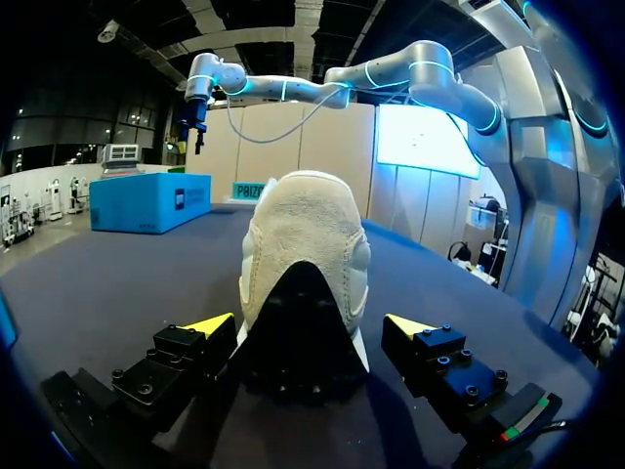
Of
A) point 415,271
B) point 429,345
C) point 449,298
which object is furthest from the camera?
point 415,271

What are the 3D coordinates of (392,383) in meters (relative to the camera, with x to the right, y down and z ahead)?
(0.055, 0.098, 0.107)

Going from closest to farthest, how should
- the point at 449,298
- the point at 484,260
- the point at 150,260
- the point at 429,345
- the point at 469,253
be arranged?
the point at 429,345 < the point at 449,298 < the point at 150,260 < the point at 484,260 < the point at 469,253

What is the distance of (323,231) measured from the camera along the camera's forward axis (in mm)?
84

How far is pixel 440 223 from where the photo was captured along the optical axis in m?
2.264

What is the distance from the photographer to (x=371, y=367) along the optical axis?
0.124 meters

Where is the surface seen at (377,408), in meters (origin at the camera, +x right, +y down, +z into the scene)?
(0.040, 0.102, 0.088)

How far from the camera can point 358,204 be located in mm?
2206

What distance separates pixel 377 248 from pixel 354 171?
73.94 inches

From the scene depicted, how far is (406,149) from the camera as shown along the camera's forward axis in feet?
5.548

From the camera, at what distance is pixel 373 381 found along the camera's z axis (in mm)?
111

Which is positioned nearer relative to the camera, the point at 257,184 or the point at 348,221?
the point at 348,221

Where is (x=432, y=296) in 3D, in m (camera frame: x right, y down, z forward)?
(0.159, 0.075, 0.230)

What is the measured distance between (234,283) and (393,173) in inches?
88.22

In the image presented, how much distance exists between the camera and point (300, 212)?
85mm

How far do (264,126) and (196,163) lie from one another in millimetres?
1008

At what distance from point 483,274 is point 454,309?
2333 mm

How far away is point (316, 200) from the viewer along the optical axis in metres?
0.085

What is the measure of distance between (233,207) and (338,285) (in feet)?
2.922

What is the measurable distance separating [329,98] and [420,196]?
6.617ft

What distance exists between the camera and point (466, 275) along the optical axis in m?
0.305

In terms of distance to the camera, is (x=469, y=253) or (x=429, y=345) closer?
(x=429, y=345)

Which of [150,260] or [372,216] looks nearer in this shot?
[150,260]
